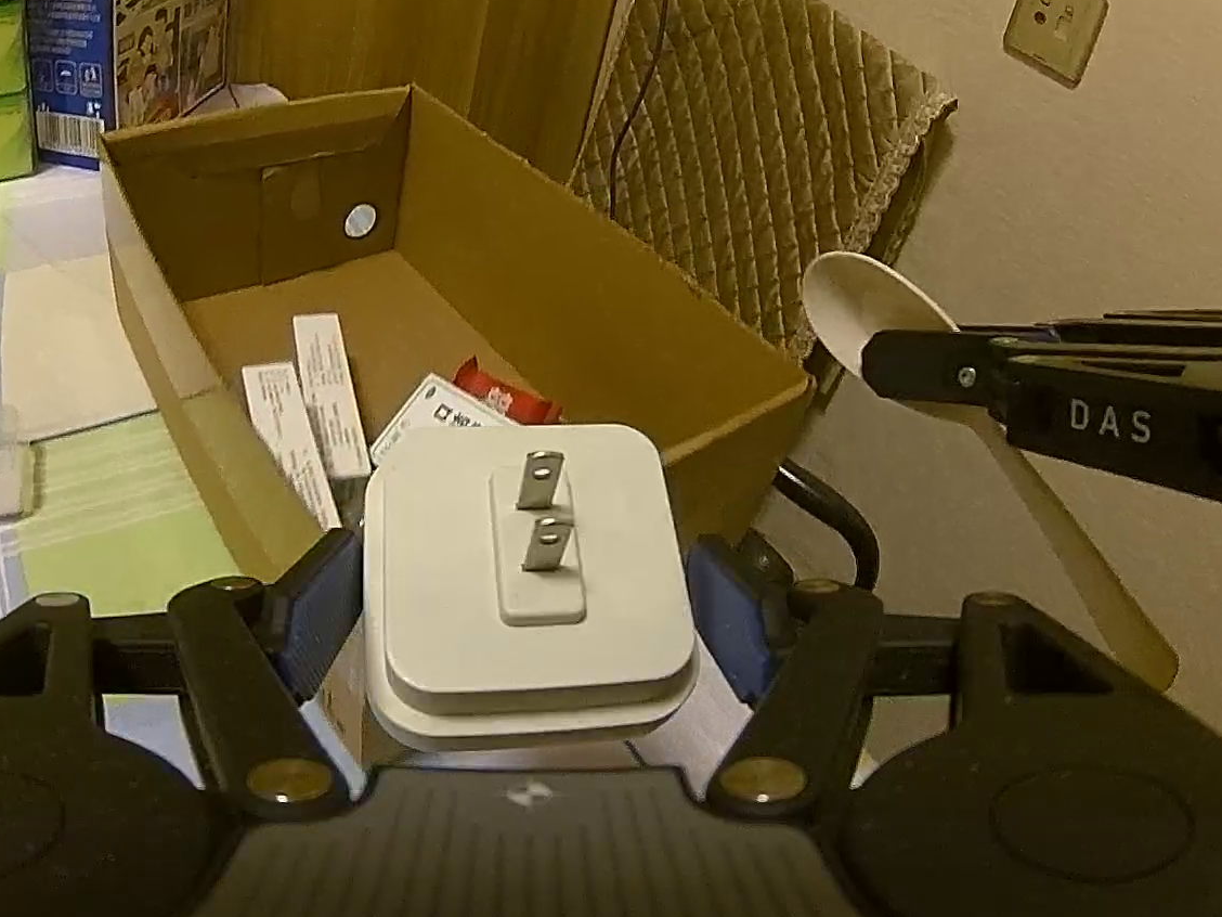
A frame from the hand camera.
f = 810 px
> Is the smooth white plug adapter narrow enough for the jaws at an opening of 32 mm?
no
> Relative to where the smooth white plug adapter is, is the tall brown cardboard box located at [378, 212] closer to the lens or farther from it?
farther
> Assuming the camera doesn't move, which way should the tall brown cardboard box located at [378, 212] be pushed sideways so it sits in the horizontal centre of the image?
right
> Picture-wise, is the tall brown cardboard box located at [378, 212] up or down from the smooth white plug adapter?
up
